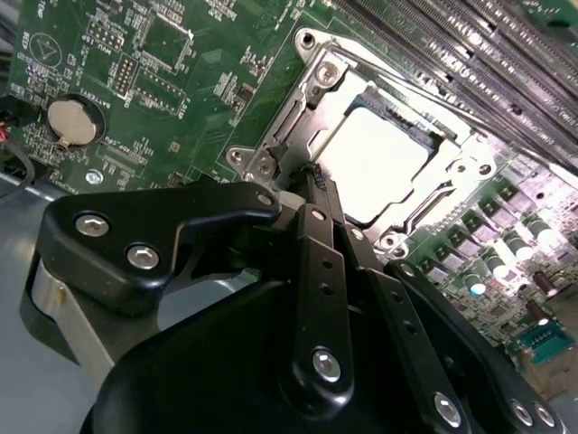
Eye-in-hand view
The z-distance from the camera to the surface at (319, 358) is 6.5cm.
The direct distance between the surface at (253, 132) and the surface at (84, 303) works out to 10.3cm.
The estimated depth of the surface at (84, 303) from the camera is 7.0cm.
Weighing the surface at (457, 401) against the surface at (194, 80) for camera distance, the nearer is the surface at (457, 401).
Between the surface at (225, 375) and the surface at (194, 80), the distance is 11.9cm.
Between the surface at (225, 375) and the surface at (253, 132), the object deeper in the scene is the surface at (253, 132).
